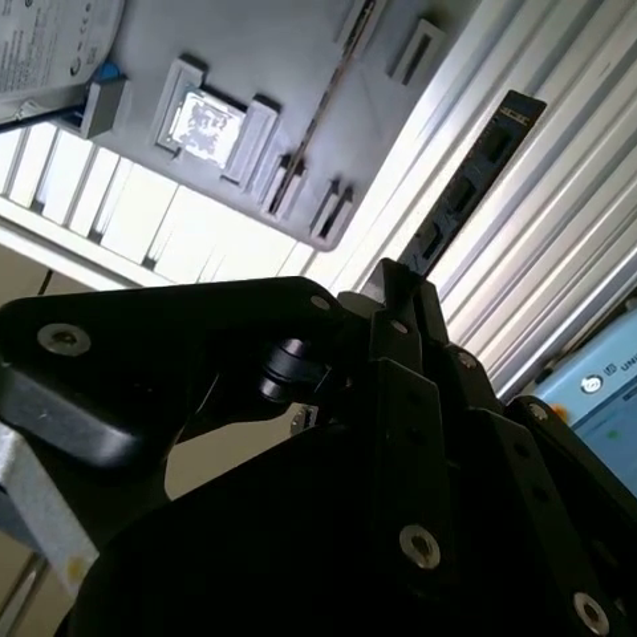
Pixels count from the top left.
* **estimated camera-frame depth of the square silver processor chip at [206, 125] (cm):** 31.3
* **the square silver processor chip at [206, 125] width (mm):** 37
